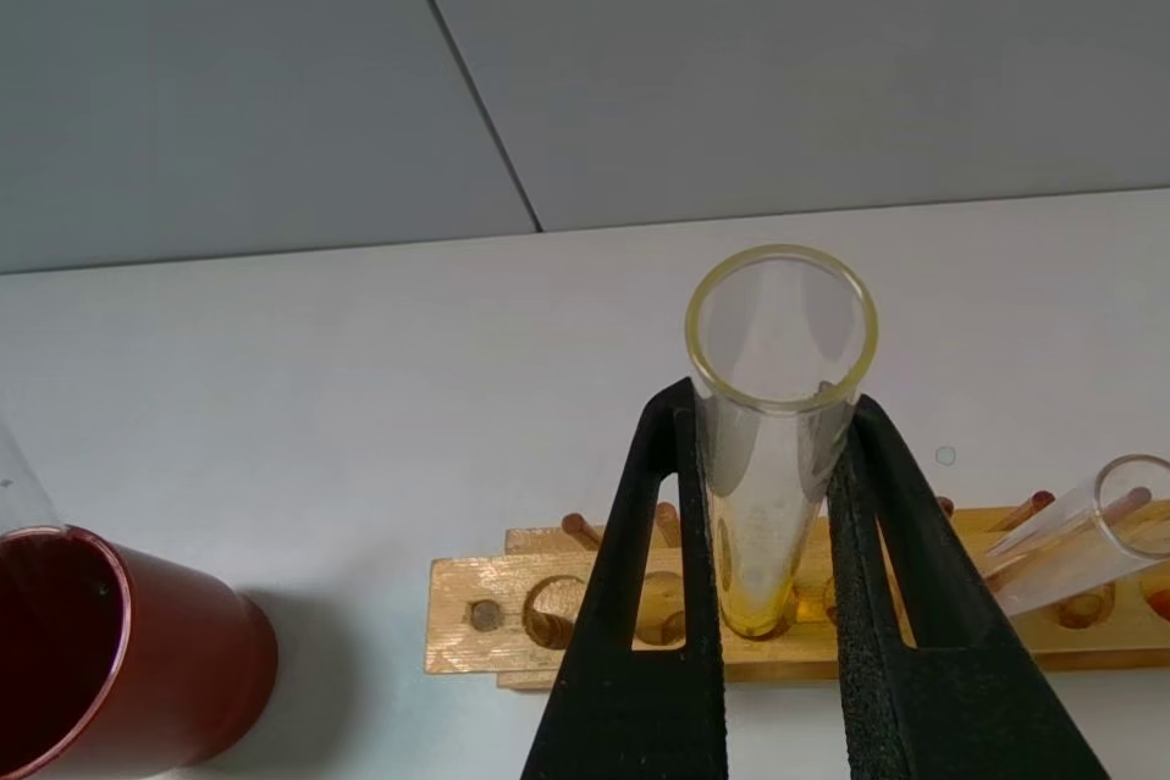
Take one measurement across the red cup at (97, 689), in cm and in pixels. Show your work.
Actual span ~ 8.3 cm
Opposite edges: (82, 529), (106, 779)
Span in the image = sqrt((106 - 82)**2 + (779 - 529)**2) = 251 px
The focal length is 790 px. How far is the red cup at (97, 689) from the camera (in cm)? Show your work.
Distance = focal length * actual span / span in the image = 790 * 8.3 / 251 = 26.1 cm
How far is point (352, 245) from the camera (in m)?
0.415
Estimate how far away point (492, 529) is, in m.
0.351
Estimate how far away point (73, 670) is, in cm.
29.3
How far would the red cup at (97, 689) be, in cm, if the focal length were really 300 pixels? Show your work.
Distance = focal length * actual span / span in the image = 300 * 8.3 / 251 = 9.9 cm
